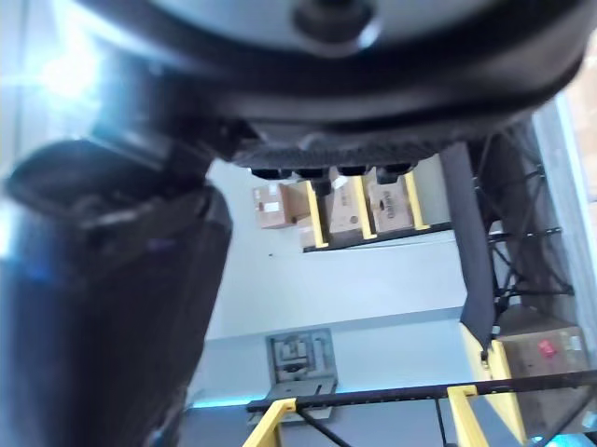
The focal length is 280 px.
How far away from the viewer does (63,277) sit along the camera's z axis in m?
0.04

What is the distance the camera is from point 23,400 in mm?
46

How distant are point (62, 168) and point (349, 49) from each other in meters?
0.05

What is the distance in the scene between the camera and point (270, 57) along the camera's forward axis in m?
0.05

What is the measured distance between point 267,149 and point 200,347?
5.3 centimetres

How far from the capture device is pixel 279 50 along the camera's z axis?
0.154 feet

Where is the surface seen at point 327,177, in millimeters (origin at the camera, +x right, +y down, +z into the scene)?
(9, -19, 107)

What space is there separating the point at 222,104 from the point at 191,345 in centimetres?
5.5

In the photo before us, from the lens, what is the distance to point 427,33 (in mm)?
46

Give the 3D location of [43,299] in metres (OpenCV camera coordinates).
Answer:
(-0.039, 0.011, 0.042)

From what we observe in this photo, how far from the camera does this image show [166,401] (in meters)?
0.06

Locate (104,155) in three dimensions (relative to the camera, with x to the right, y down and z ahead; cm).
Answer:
(-3.3, -1.2, 4.6)

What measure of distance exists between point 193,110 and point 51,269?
3.3cm

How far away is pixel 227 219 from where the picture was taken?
6.7cm

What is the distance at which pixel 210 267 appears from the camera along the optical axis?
0.07m

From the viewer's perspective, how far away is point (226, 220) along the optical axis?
2.59 inches

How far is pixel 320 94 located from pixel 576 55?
0.05m

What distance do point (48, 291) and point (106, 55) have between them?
3.8cm
